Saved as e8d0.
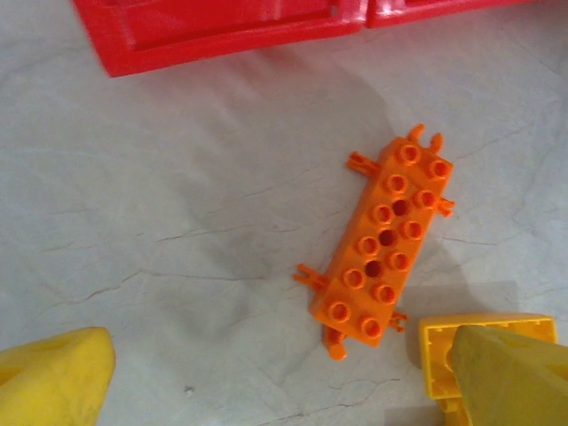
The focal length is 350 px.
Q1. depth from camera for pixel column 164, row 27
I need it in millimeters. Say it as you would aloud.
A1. One hundred forty-three millimetres

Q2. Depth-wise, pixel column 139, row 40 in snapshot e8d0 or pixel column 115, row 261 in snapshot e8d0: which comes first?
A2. Pixel column 139, row 40 in snapshot e8d0

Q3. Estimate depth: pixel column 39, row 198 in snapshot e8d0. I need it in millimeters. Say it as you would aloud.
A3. One hundred sixty-six millimetres

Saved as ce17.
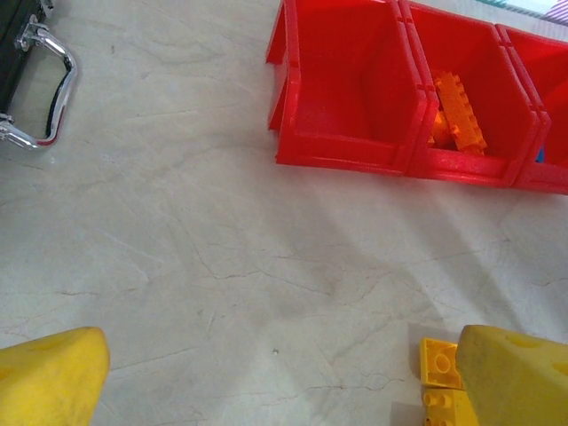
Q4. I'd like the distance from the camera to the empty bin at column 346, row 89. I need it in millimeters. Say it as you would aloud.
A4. Three hundred eighty millimetres

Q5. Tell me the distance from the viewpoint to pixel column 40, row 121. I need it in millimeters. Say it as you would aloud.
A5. Two hundred seventy-six millimetres

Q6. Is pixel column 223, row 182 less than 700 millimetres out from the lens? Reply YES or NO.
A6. YES

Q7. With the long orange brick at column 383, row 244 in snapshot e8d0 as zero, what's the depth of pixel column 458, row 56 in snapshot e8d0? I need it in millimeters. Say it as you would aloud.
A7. Thirty-two millimetres

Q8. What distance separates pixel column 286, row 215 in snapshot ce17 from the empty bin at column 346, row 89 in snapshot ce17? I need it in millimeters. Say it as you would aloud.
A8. One hundred seventy-four millimetres

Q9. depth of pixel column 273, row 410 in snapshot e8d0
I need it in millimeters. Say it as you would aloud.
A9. One hundred sixty-five millimetres

